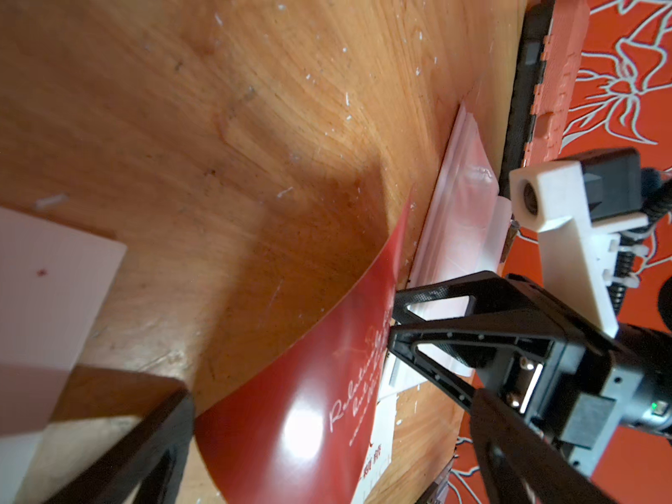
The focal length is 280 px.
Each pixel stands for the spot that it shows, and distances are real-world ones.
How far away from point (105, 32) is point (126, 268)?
0.050 m

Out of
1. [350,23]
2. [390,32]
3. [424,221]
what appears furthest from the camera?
[424,221]

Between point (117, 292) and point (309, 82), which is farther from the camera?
point (309, 82)

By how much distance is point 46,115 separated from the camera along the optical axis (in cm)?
5.4

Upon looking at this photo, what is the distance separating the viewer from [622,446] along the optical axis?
23.34 inches

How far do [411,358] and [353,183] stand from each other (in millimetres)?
105

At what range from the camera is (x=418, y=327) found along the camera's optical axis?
0.531ft

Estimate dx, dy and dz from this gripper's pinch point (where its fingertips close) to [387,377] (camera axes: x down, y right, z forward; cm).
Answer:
(4.6, 4.3, 13.2)

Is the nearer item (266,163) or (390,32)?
(266,163)

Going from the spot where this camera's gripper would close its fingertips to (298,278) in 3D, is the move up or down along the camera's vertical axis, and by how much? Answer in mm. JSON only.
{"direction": "up", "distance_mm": 37}

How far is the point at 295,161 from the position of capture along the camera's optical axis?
0.107 meters

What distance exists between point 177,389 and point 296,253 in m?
0.060

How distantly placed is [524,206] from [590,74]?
58.3cm

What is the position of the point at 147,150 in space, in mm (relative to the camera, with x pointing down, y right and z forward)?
(-24, -47, 69)

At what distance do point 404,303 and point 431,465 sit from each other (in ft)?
1.379

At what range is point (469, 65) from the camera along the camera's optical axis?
0.761ft

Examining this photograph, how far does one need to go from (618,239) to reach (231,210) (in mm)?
189

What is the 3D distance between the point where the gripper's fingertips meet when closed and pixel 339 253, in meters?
0.067

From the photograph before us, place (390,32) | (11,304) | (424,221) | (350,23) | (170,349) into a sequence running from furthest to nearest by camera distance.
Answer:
(424,221), (390,32), (350,23), (170,349), (11,304)

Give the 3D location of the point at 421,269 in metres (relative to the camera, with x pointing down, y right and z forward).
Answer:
(0.013, 0.070, 0.237)

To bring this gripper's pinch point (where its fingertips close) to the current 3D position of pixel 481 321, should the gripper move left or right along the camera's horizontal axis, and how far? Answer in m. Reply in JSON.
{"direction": "right", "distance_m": 0.077}

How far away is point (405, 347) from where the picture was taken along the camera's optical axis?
170mm

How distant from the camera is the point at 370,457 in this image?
24.3cm

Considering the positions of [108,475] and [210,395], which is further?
[210,395]

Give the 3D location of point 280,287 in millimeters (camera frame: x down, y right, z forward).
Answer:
(13, -23, 116)

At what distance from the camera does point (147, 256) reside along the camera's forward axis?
0.243 ft

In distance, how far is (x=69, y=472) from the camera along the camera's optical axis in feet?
0.235
